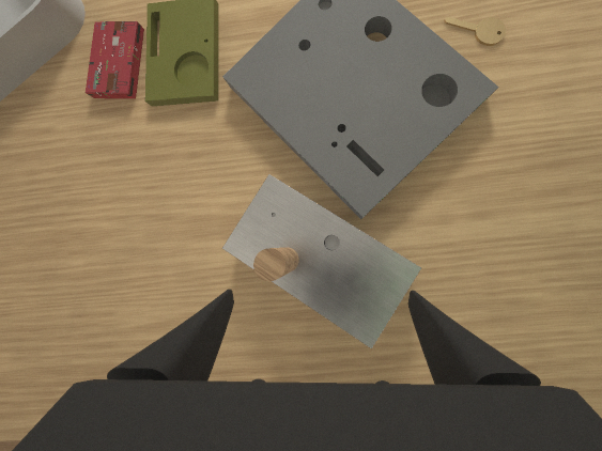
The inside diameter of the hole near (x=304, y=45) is 12 millimetres.
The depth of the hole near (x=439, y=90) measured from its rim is 18 millimetres.
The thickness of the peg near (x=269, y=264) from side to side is 22 millimetres.
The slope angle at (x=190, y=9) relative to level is 0 deg.
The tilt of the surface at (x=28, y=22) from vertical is 1 deg.
